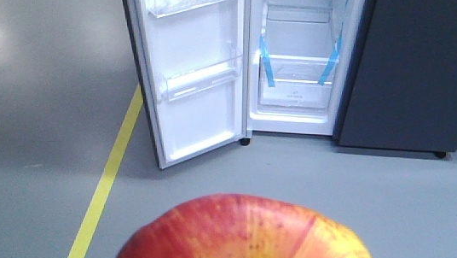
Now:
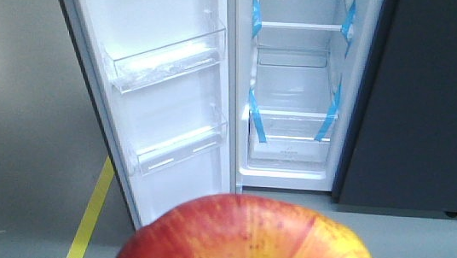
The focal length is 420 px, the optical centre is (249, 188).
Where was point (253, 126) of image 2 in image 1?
[263, 71]
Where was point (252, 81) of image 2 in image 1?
[263, 30]
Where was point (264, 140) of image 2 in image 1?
[273, 84]
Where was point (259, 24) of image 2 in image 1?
out of view
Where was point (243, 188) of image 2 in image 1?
[253, 132]
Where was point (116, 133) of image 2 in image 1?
[148, 59]
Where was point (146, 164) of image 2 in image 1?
[172, 92]
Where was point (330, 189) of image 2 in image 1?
[331, 133]
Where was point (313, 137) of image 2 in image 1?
[317, 81]
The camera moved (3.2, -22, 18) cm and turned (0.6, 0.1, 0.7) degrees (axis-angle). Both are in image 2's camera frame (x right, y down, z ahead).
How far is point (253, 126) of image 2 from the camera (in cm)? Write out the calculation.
In image 1: (263, 71)
Lens distortion: small
With the camera's turn undone = (263, 71) rotated by (-0.6, -0.1, -0.7) degrees = (261, 76)
Shift in y = 76 - 126 = -50 px
Pixels from centre = 76 - 188 = -112 px
Depth = (focal length · move down - pixels from centre · move ahead) / shift = (420 · (-22) - (-112) · 18) / (-50) = (-9240 - (-2016)) / (-50) = -7224 / (-50) = 144.5 cm
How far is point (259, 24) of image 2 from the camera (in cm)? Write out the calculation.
In image 1: out of view, so can't triangulate
Estimated depth ≈ 123.0 cm
